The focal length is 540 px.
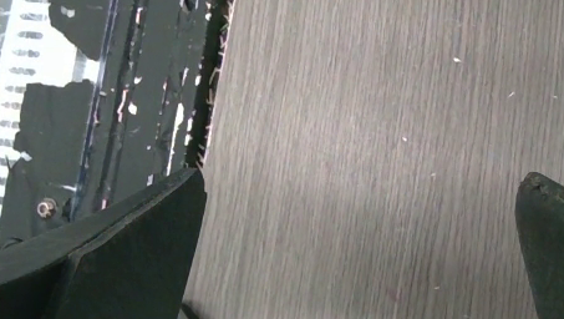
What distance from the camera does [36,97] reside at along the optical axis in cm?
33.1

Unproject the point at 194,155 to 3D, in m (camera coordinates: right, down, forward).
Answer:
(-0.047, -0.003, 0.311)

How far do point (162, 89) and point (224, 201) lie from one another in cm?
7.3

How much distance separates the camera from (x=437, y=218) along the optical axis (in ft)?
0.875

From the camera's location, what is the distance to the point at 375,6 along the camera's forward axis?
0.281m

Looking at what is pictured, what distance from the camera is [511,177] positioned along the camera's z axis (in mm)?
257

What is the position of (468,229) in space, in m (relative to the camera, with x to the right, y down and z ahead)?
(0.094, 0.035, 0.262)

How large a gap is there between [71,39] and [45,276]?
269 millimetres

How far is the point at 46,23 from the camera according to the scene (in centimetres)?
33.4

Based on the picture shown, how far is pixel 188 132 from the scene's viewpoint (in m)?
0.308

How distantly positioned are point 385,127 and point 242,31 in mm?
97

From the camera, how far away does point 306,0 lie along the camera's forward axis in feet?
0.959

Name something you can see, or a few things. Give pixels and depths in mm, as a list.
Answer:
- table (366,64): 281 mm

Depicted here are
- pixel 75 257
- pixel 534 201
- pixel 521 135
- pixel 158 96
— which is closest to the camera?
pixel 75 257

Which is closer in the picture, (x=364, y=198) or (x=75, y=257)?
(x=75, y=257)

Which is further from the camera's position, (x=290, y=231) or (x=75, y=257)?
(x=290, y=231)

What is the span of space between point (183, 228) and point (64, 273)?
0.053 metres

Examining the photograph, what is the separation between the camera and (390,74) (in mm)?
277
